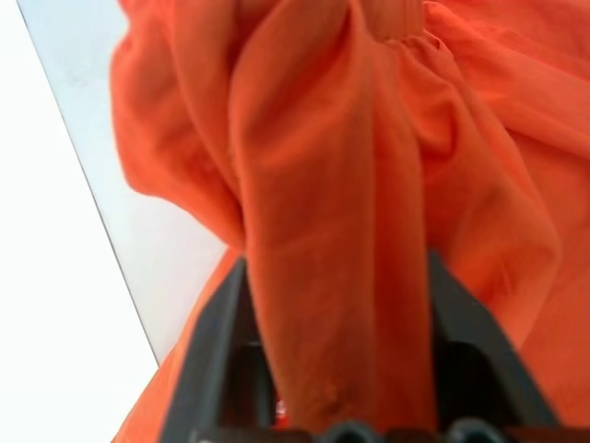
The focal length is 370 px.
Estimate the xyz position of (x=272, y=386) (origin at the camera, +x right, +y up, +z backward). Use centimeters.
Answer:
(-0.4, -3.1, -6.6)

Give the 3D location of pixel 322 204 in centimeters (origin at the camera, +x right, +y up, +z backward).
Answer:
(0.4, 0.3, -6.3)

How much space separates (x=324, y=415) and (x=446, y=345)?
2.4 cm

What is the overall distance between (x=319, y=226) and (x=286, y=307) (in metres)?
0.015

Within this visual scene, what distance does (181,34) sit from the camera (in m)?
0.069

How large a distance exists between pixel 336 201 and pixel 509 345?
40 millimetres

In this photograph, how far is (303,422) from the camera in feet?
0.201

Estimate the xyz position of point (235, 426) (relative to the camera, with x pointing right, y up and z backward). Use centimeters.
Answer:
(-1.0, -3.5, -6.1)

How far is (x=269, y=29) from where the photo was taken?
6.5 centimetres

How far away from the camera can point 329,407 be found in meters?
0.061

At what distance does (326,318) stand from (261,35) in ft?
0.169

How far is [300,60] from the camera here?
6.7cm

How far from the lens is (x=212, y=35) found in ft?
0.223

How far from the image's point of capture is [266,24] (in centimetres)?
6.6

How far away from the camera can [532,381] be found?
0.065m

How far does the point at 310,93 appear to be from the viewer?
0.223 feet

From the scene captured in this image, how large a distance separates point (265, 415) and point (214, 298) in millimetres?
23

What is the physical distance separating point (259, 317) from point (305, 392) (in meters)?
0.015
